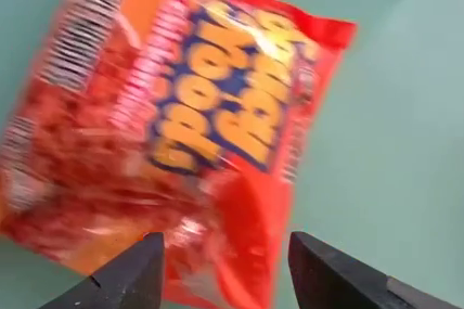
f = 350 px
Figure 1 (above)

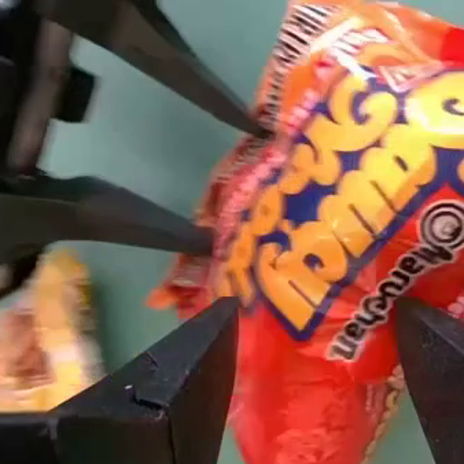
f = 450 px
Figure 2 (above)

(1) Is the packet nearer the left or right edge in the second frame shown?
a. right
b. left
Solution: a.
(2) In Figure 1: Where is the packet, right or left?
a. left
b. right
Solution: a.
